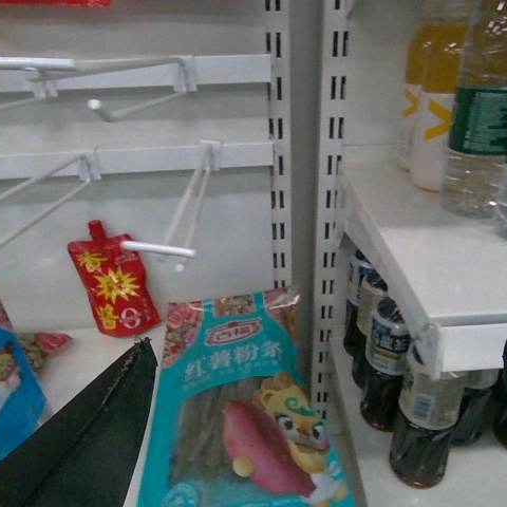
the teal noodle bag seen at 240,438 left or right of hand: Left
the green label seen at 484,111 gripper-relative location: Right 155 mm, up 3 mm and forward 289 mm
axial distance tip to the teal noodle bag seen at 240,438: 198 mm
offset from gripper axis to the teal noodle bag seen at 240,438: Left 55 mm and down 289 mm
